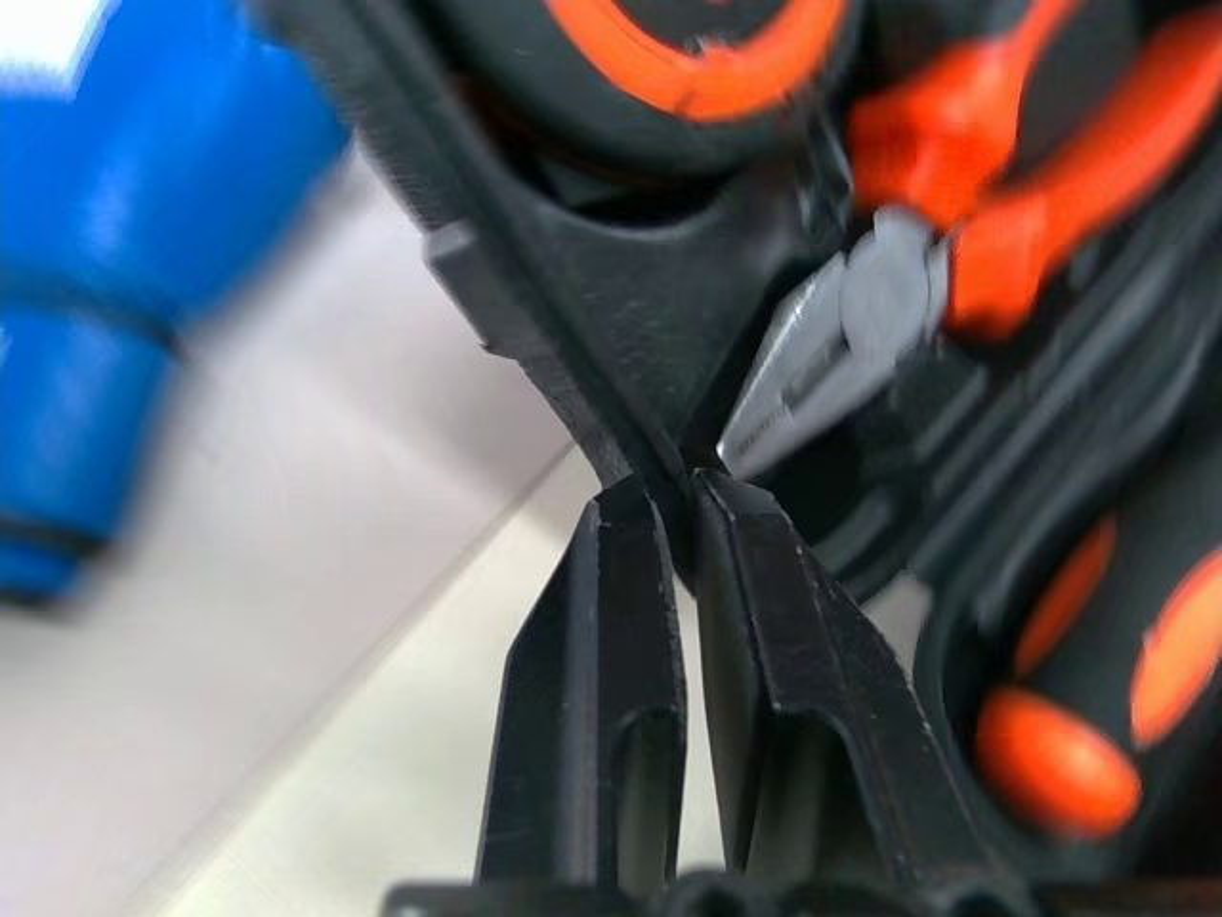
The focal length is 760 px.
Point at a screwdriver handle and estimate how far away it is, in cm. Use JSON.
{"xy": [1028, 228], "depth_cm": 11.3}
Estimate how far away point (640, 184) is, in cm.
8.8
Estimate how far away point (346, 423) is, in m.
0.18
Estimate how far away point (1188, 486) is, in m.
0.11
